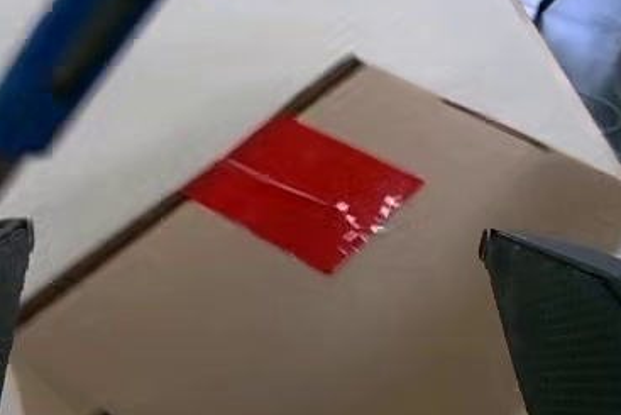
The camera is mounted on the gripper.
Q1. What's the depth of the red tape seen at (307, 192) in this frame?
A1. 16.6 centimeters

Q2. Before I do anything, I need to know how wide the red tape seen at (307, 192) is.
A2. 4.3 centimeters

